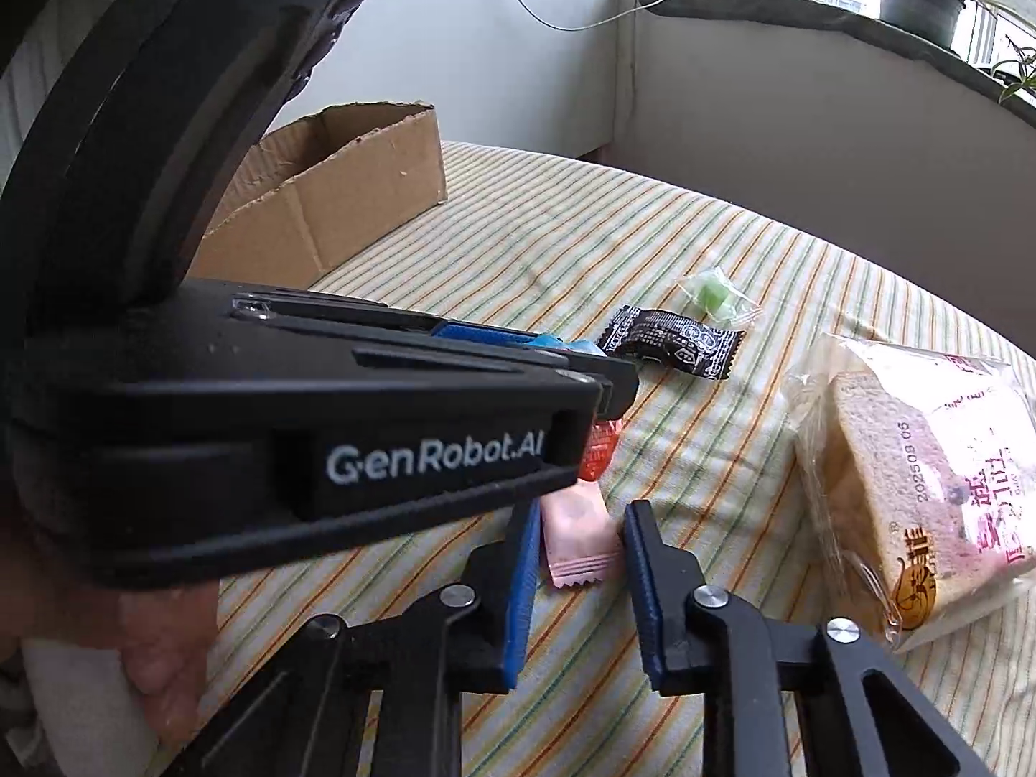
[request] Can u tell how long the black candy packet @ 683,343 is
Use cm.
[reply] 5.0 centimeters.
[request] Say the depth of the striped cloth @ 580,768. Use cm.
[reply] 7.8 centimeters.
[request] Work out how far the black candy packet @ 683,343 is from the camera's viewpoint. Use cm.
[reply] 15.6 centimeters.
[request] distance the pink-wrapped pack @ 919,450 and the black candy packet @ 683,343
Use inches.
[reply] 3.5 inches.
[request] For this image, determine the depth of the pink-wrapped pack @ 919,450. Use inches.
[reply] 3.6 inches.
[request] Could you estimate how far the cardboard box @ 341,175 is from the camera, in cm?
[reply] 17.5 centimeters.
